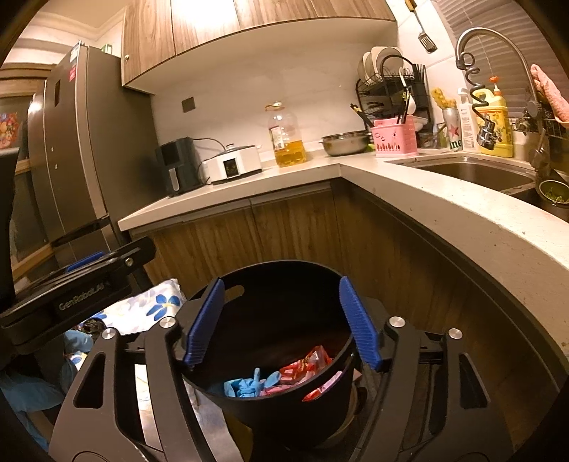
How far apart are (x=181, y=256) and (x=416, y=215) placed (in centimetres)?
87.2

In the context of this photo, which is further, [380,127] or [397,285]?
[380,127]

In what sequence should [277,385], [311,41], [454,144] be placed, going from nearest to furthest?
[277,385] < [454,144] < [311,41]

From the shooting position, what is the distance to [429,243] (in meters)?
0.274

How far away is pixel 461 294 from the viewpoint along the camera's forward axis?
19.6 cm

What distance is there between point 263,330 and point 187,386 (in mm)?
171

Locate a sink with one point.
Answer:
[473,171]

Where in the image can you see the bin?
(284, 415)

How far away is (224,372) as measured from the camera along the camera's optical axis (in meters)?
0.282

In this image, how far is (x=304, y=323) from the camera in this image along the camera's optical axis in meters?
0.342

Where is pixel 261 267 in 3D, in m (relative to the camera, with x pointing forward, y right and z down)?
(0.333, -0.033, 0.064)

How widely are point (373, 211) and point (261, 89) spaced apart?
103.4 centimetres

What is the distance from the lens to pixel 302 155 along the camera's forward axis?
103.6 centimetres

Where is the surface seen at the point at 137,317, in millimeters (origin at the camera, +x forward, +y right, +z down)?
(374, -326, 206)

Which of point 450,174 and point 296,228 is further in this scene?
point 296,228

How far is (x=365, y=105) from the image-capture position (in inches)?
43.14

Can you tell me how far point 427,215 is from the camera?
225 mm

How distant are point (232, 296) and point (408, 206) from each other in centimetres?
31.0

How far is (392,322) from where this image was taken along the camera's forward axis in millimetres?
75
